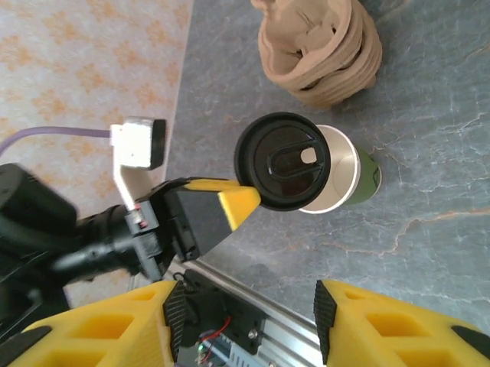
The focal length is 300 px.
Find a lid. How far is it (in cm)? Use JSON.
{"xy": [269, 164], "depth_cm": 25.6}
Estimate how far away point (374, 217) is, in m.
0.36
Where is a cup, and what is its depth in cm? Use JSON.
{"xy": [354, 179], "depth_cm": 26.2}
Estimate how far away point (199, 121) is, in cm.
60.0
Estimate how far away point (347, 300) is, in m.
0.07
